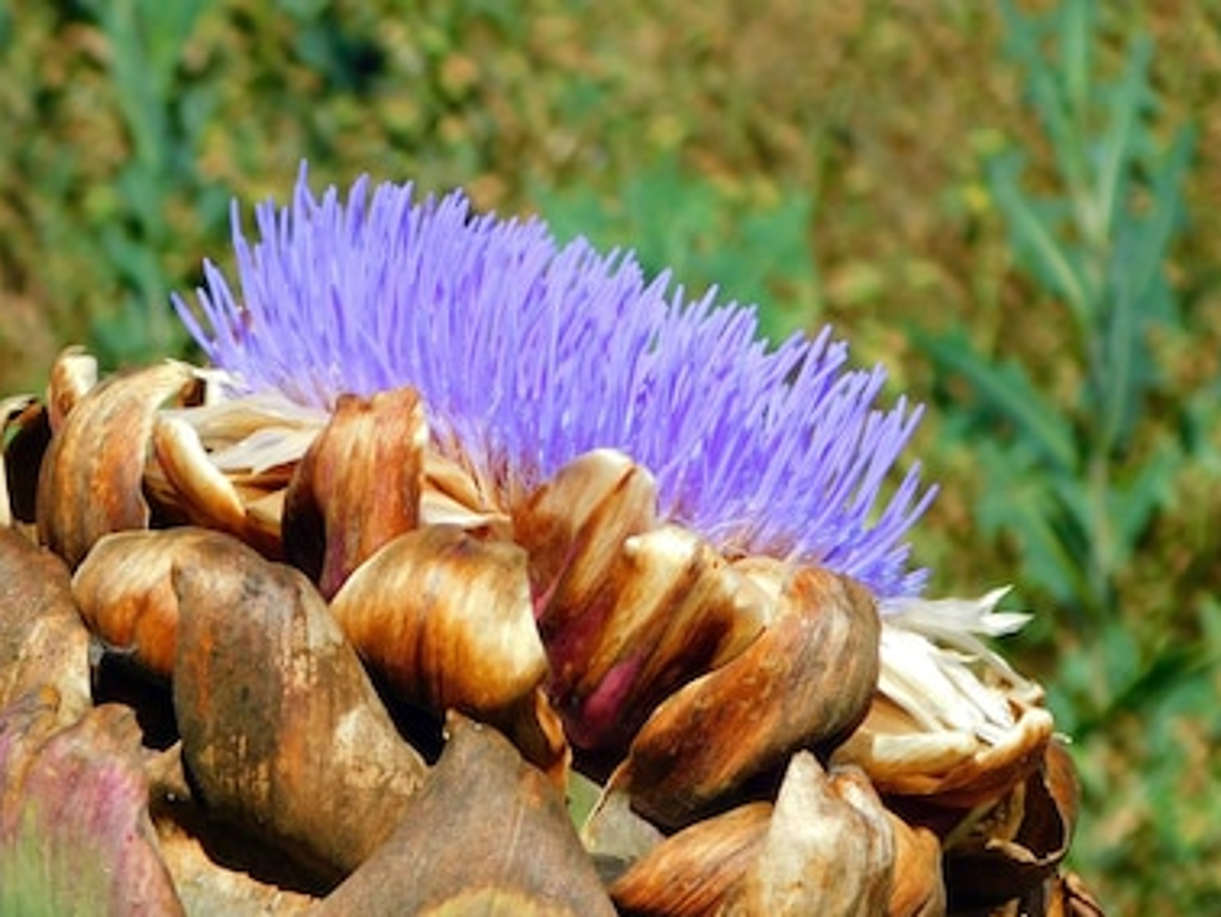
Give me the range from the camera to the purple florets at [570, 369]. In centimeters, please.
36.0 centimeters.
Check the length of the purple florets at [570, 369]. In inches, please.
2.6 inches.
